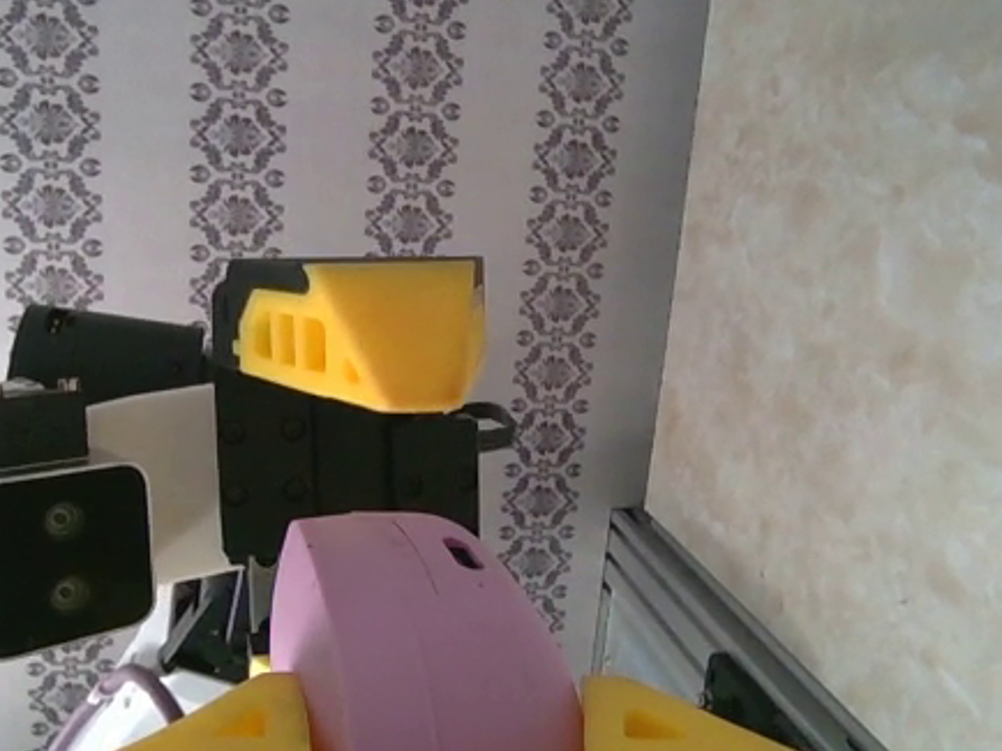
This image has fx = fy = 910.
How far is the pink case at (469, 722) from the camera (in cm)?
8.4
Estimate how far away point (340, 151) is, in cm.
70.9
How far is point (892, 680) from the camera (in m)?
0.456
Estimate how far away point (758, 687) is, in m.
0.572
